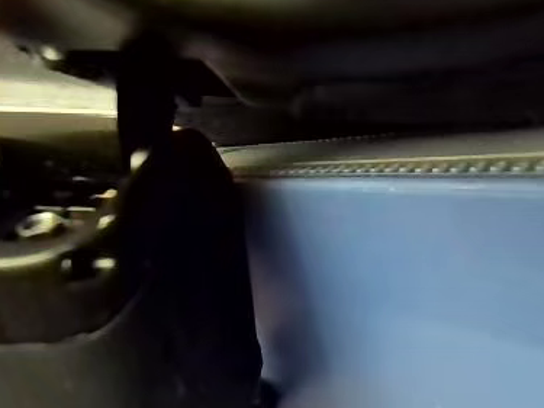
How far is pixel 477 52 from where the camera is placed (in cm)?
4.5

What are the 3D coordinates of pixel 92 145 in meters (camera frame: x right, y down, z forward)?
(-0.020, -0.006, 0.054)

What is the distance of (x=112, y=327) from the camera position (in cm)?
5.0

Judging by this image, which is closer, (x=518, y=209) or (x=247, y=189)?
(x=518, y=209)

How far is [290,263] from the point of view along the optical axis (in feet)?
0.24

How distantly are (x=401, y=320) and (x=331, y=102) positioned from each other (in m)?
0.03

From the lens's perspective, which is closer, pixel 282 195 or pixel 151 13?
pixel 151 13

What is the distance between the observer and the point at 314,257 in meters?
0.07

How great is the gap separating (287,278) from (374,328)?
0.057 feet

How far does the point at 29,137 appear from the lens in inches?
2.22

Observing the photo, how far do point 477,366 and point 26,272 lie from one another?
0.190 ft

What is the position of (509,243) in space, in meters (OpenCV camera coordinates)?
(0.029, 0.005, 0.050)

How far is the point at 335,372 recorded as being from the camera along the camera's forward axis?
0.255 ft

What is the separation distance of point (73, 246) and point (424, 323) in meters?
0.05

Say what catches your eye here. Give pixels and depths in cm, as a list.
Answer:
- blue folder [537, 337]: 5.2 cm

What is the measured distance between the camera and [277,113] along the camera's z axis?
0.229 ft

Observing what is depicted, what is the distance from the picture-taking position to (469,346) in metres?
0.06
